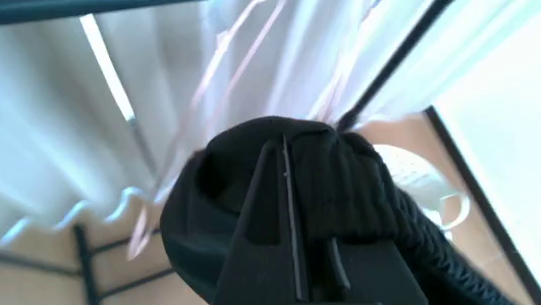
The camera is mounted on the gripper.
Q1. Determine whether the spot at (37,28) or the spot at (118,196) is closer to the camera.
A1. spot at (37,28)

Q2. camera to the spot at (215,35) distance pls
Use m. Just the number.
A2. 0.746

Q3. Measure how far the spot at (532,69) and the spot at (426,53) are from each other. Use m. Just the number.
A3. 0.448

